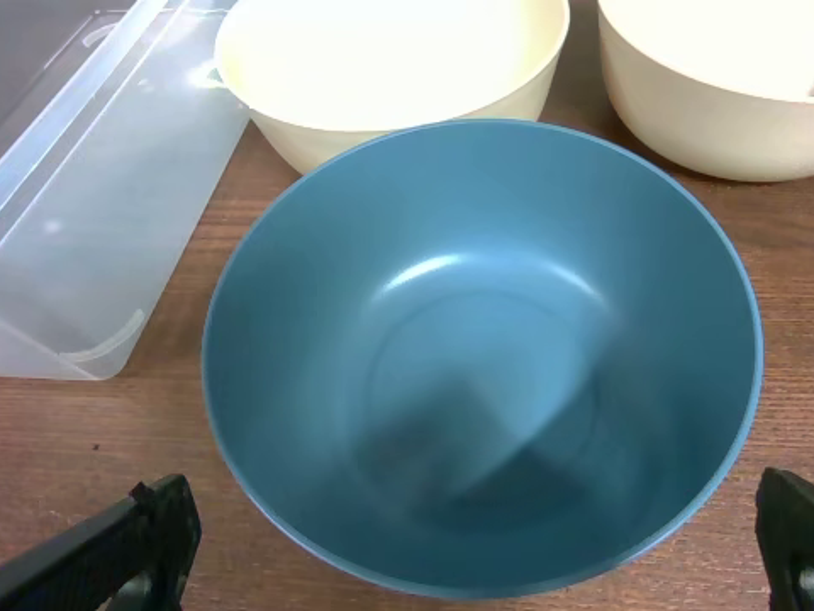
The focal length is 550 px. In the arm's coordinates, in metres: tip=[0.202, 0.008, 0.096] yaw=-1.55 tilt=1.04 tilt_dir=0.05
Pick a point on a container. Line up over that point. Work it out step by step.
Container: pixel (348, 70)
Where the gripper would land: (477, 586)
Gap right in the picture ≈ -0.076 m
Gap up in the picture ≈ 0.282 m
Picture right, in the arm's axes = (cos(yaw), sin(yaw)) = (cos(-1.55), sin(-1.55)) = (0.021, -1.000)
Picture up, in the arm's axes = (-sin(yaw), cos(yaw)) = (1.000, 0.021)
Move = gap right × picture right + gap up × picture up = -0.076 × (0.021, -1.000) + 0.282 × (1.000, 0.021) = (0.280, 0.082) m
Target = tip + move = (0.202, 0.008) + (0.280, 0.082) = (0.482, 0.090) m
Distance to move = √(0.280² + 0.082²) = 0.292 m
Lined up before moving (within 0.02 m)? 0.292 ≥ 0.02, so no
